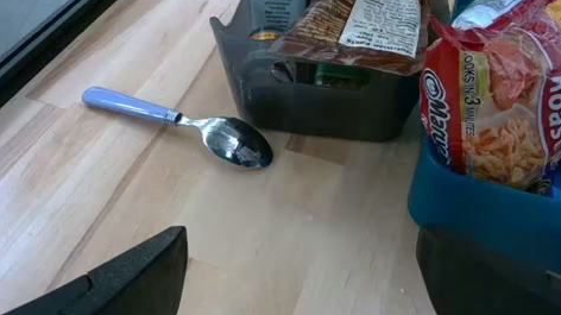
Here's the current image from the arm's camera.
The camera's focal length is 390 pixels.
Compute the depth of the blue-handled spoon at column 237, row 142 in camera coordinates.
=> 26 cm, roughly.
Compute the depth of the dark grey bin at column 325, row 105 in camera coordinates.
=> 25 cm, roughly.
Compute the depth of the spot at pixel column 7, row 202 in camera coordinates.
=> 25 cm, roughly.
Compute the depth of the spot at pixel column 8, row 20 in camera coordinates.
=> 188 cm, roughly.
